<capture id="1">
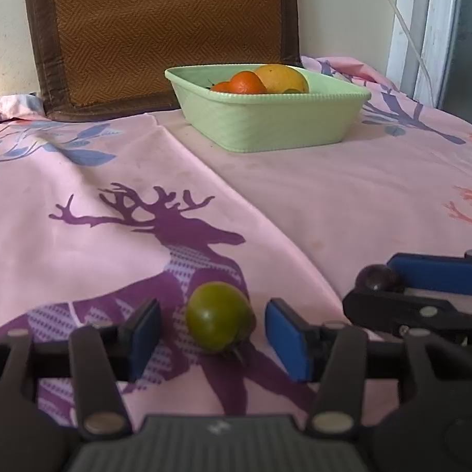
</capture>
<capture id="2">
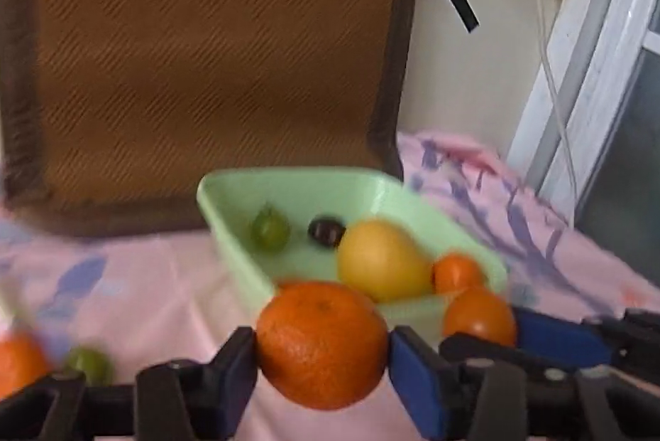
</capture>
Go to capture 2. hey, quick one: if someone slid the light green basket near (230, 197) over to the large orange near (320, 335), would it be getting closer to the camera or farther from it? Closer.
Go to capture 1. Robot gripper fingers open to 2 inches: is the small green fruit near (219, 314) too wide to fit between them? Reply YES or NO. NO.
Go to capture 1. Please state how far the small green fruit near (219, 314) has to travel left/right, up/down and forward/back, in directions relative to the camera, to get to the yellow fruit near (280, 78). Right 2.3 inches, then up 6.7 inches, then forward 8.2 inches.
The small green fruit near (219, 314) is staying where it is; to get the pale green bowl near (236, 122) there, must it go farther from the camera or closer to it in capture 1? Closer.
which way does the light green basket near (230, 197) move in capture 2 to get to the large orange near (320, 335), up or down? Down.
